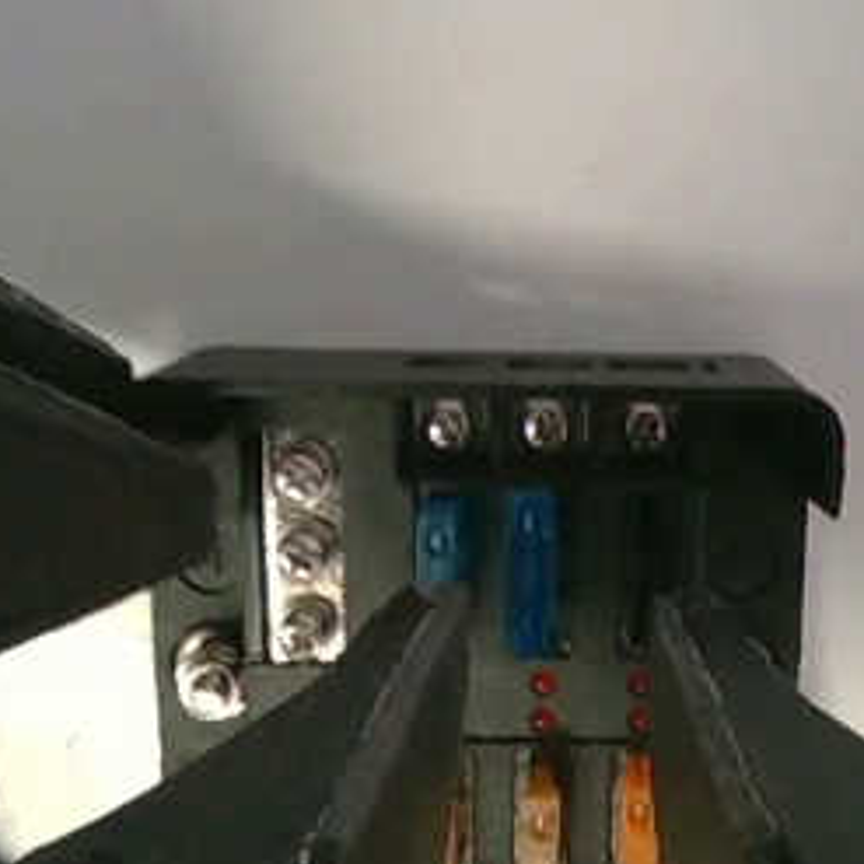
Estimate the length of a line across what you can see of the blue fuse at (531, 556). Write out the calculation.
Real size ≈ 2.1 cm
Endpoints: (531, 491), (531, 659)
Size in pixels = 659 − 491 = 168 px
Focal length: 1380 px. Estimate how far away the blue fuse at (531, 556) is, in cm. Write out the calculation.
Depth = focal length × real size / size in pixels = 1380 × 2.1 / 168 = 17.2 cm
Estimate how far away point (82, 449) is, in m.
0.14
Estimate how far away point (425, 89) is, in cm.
18.3
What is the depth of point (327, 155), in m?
0.18
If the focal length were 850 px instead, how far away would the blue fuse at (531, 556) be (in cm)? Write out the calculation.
Depth = focal length × real size / size in pixels = 850 × 2.1 / 168 = 10.6 cm
